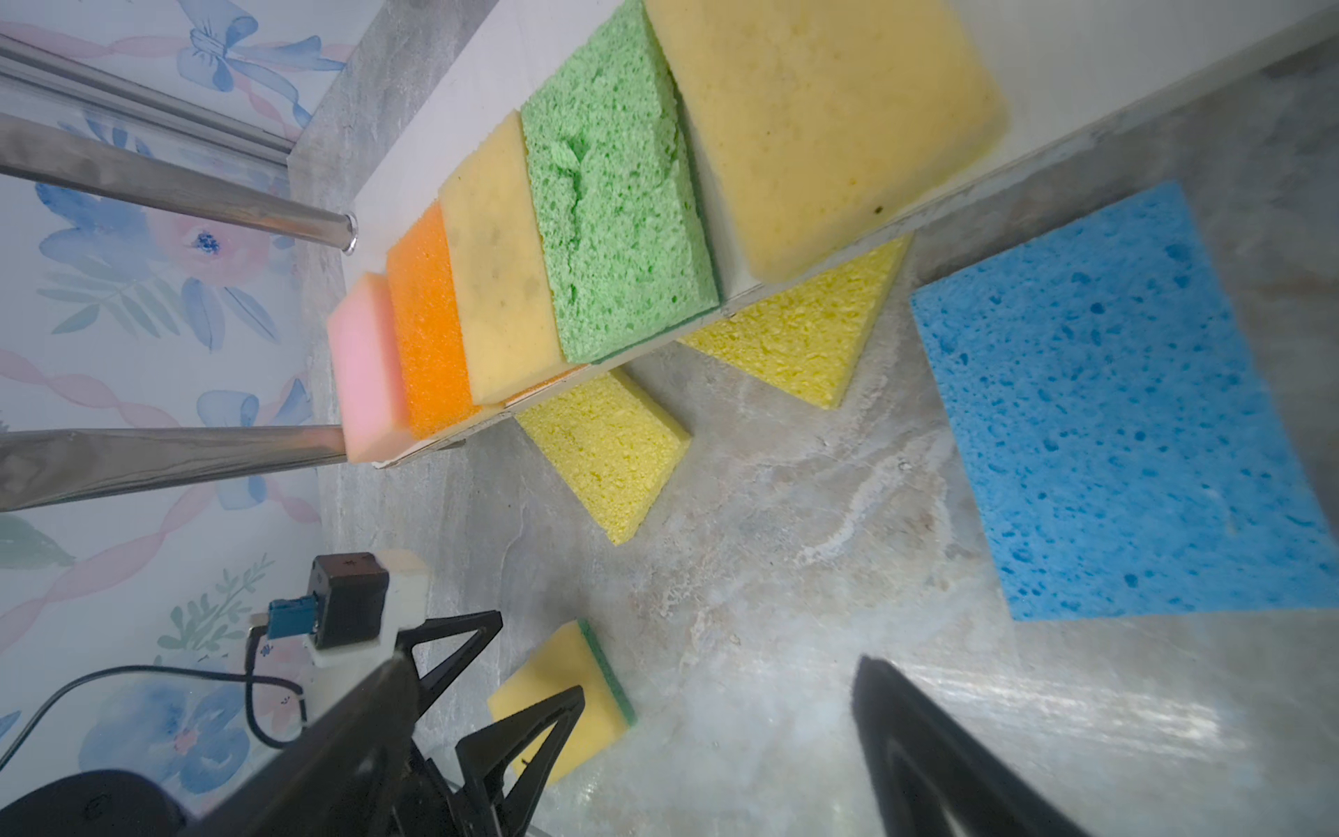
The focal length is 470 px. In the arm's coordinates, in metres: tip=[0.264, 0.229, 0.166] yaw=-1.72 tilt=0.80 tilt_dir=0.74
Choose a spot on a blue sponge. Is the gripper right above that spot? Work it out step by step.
Blue sponge: pixel (1146, 501)
Going straight down, the gripper lands at: (852, 539)
Gap right in the picture ≈ 0.092 m
Gap up in the picture ≈ 0.027 m
Picture right, in the arm's axes = (cos(yaw), sin(yaw)) = (cos(-1.72), sin(-1.72)) = (-0.149, -0.989)
Picture up, in the arm's axes = (-sin(yaw), cos(yaw)) = (0.989, -0.149)
Move = gap right × picture right + gap up × picture up = 0.092 × (-0.149, -0.989) + 0.027 × (0.989, -0.149) = (0.013, -0.095) m
New position = tip + move = (0.264, 0.229) + (0.013, -0.095) = (0.277, 0.134) m
Length of the move = √(0.013² + (-0.095)²) = 0.096 m
Lined up (within 0.02 m)? 0.096 ≥ 0.02, so no
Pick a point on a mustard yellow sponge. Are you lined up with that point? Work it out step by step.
Mustard yellow sponge: pixel (611, 440)
Going straight down, the gripper lands at: (852, 539)
Gap right in the picture ≈ -0.131 m
Gap up in the picture ≈ 0.039 m
Picture right, in the arm's axes = (cos(yaw), sin(yaw)) = (cos(-1.72), sin(-1.72)) = (-0.149, -0.989)
Picture up, in the arm's axes = (-sin(yaw), cos(yaw)) = (0.989, -0.149)
Move = gap right × picture right + gap up × picture up = -0.131 × (-0.149, -0.989) + 0.039 × (0.989, -0.149) = (0.058, 0.124) m
New position = tip + move = (0.264, 0.229) + (0.058, 0.124) = (0.322, 0.353) m
Length of the move = √(0.058² + 0.124²) = 0.137 m
Lined up (within 0.02 m)? 0.137 ≥ 0.02, so no
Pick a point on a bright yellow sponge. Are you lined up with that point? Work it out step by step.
Bright yellow sponge: pixel (569, 660)
Going straight down, the gripper lands at: (852, 539)
Gap right in the picture ≈ -0.166 m
Gap up in the picture ≈ -0.095 m
Picture right, in the arm's axes = (cos(yaw), sin(yaw)) = (cos(-1.72), sin(-1.72)) = (-0.149, -0.989)
Picture up, in the arm's axes = (-sin(yaw), cos(yaw)) = (0.989, -0.149)
Move = gap right × picture right + gap up × picture up = -0.166 × (-0.149, -0.989) + (-0.095) × (0.989, -0.149) = (-0.069, 0.178) m
New position = tip + move = (0.264, 0.229) + (-0.069, 0.178) = (0.195, 0.407) m
Length of the move = √((-0.069)² + 0.178²) = 0.191 m
Lined up (within 0.02 m)? 0.191 ≥ 0.02, so no
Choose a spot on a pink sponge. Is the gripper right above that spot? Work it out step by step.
Pink sponge: pixel (360, 326)
Going straight down, the gripper lands at: (852, 539)
Gap right in the picture ≈ -0.274 m
Gap up in the picture ≈ 0.106 m
Picture right, in the arm's axes = (cos(yaw), sin(yaw)) = (cos(-1.72), sin(-1.72)) = (-0.149, -0.989)
Picture up, in the arm's axes = (-sin(yaw), cos(yaw)) = (0.989, -0.149)
Move = gap right × picture right + gap up × picture up = -0.274 × (-0.149, -0.989) + 0.106 × (0.989, -0.149) = (0.146, 0.255) m
New position = tip + move = (0.264, 0.229) + (0.146, 0.255) = (0.410, 0.484) m
Length of the move = √(0.146² + 0.255²) = 0.294 m
Lined up (within 0.02 m)? 0.294 ≥ 0.02, so no
